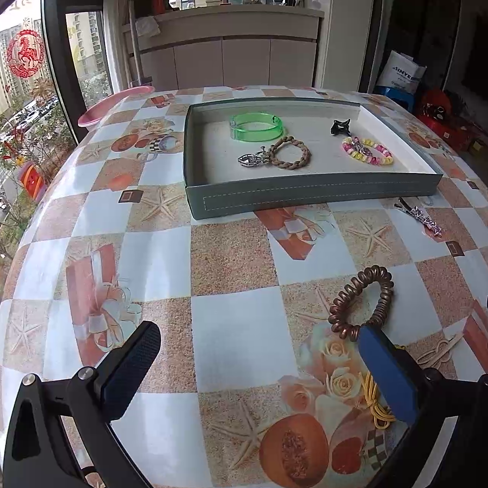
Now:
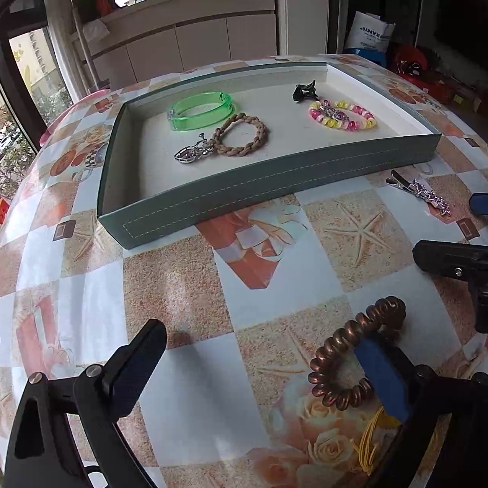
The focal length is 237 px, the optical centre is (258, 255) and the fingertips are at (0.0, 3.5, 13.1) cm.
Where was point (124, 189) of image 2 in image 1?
[193, 175]
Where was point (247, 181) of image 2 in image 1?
[294, 187]
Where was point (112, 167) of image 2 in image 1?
[188, 156]
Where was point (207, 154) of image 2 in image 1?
[264, 163]
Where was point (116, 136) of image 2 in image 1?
[187, 132]
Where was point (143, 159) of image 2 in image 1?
[206, 156]
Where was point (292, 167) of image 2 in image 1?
[330, 182]
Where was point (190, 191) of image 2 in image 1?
[253, 185]
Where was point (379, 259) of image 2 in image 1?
[383, 256]
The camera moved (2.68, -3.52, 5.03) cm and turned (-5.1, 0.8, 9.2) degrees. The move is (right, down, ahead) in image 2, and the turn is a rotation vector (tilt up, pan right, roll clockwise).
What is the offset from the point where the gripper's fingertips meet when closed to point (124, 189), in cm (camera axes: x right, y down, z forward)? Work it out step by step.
Same point in image 1: (193, 175)
Lens distortion: too large to triangulate
Depth by eye ≈ 16.3 cm
Right of the camera ≈ -10.8 cm
Down from the camera ≈ -5.3 cm
Offset = (right, down, depth) - fingertips = (-10.8, -5.3, 16.3) - (0.0, 3.5, 13.1) = (-10.8, -8.8, 3.2) cm
Between the fingers? no
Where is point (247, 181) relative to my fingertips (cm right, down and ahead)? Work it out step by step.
Same point in image 1: (294, 187)
Lens distortion: too large to triangulate
Depth by eye ≈ 13.5 cm
Right of the camera ≈ -0.7 cm
Down from the camera ≈ -4.4 cm
Offset = (right, down, depth) - fingertips = (-0.7, -4.4, 13.5) - (0.0, 3.5, 13.1) = (-0.7, -7.9, 0.4) cm
Between the fingers? no
